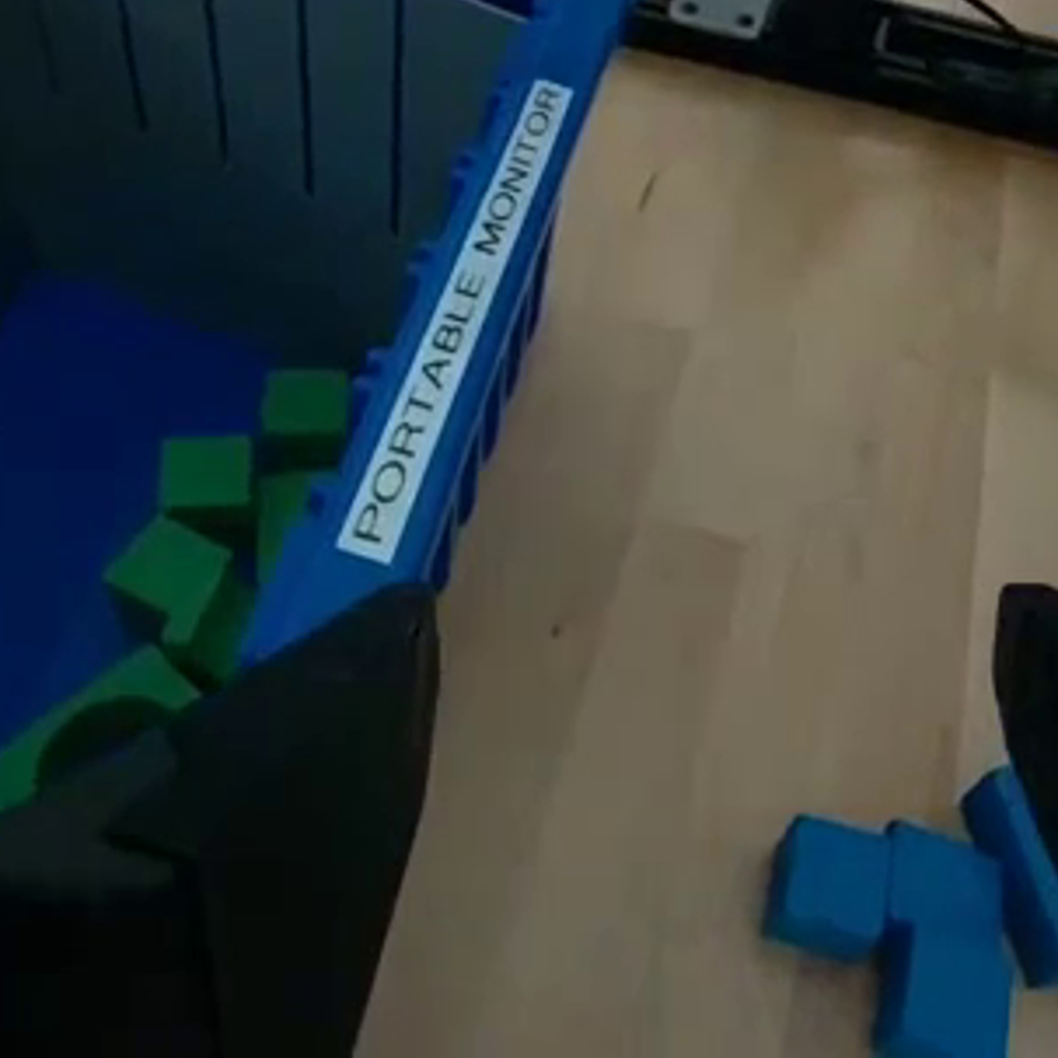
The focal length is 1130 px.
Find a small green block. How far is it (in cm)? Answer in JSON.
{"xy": [165, 581], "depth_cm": 36.0}
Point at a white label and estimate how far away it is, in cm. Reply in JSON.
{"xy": [445, 357], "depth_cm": 21.2}
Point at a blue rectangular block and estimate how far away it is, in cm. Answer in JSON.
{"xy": [1049, 937], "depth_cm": 33.0}
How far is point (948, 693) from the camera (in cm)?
40.1
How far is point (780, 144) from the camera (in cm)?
57.6
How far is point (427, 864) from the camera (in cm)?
34.7
